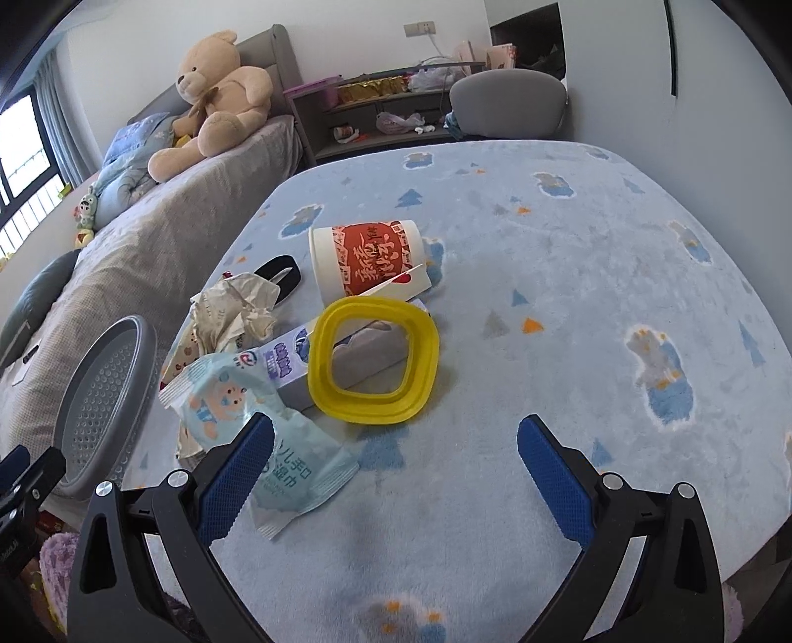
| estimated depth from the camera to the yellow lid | 18 cm |
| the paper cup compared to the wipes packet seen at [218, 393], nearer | The wipes packet |
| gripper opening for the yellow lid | 7 cm |
